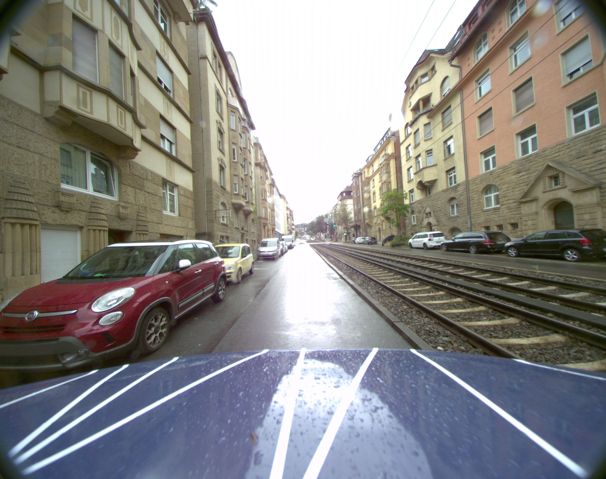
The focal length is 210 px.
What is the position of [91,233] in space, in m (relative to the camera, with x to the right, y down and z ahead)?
(-6.73, -0.27, 6.75)

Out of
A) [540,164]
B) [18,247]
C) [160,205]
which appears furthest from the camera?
[540,164]

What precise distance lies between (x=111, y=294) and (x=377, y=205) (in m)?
47.5

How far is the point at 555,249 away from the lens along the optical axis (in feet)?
32.3

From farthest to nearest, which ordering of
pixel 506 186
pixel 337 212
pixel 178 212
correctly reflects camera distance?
1. pixel 337 212
2. pixel 506 186
3. pixel 178 212

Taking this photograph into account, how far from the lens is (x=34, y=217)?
543 centimetres

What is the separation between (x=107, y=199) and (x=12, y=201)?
286cm

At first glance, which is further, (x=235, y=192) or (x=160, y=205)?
(x=235, y=192)

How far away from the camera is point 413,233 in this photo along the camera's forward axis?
31471mm

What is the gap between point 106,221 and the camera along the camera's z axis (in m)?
7.42

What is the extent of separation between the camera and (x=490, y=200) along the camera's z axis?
62.0 ft

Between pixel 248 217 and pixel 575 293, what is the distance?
84.2 feet

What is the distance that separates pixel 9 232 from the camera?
488 cm

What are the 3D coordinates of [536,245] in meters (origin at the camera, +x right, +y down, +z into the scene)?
(11.64, 0.20, 10.68)

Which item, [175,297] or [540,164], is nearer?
[175,297]

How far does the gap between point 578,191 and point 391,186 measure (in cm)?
2649

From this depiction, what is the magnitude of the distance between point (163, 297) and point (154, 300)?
0.21 m

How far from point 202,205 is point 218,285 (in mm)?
12672

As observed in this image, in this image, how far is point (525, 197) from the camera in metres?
15.2

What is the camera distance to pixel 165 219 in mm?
10593

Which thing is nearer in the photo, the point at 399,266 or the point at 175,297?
the point at 175,297

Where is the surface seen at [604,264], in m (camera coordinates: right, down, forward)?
(12.65, 0.96, 8.96)

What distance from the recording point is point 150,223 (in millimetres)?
9530
